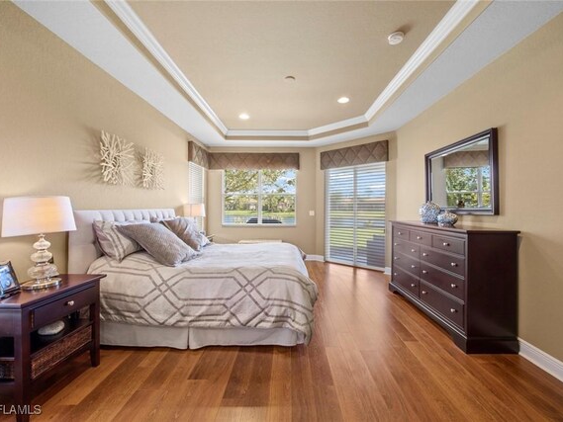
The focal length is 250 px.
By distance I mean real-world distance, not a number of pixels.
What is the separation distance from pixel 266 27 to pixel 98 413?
9.74 ft

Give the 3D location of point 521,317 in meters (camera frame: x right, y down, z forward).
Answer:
(1.98, 0.88, 2.00)

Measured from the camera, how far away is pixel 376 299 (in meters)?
3.22

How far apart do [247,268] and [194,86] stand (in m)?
2.48

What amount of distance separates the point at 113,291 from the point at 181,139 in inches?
114

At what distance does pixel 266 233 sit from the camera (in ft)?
18.2

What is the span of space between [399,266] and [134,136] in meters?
3.75

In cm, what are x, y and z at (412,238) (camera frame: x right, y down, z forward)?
(159, 33, 299)

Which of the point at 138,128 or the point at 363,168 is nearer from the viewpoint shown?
the point at 138,128

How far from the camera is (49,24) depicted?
1.96 metres

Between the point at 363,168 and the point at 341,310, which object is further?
the point at 363,168

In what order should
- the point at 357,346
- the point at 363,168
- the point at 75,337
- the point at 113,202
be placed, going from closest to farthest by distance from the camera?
the point at 75,337
the point at 357,346
the point at 113,202
the point at 363,168

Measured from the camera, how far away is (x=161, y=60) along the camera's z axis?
2595mm

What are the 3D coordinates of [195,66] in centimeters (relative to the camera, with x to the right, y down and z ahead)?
(-94, -158, 279)

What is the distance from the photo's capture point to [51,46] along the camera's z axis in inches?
80.8

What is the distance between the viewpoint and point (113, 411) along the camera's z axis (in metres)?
1.50

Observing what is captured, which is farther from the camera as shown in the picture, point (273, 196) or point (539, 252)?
point (273, 196)

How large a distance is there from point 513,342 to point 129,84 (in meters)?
4.47

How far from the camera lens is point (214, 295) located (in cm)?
209

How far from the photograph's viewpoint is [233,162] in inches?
213

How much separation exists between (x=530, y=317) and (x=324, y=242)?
12.1ft

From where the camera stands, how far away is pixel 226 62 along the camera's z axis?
2.69 metres

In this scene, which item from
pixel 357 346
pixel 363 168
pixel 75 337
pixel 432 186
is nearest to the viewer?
pixel 75 337
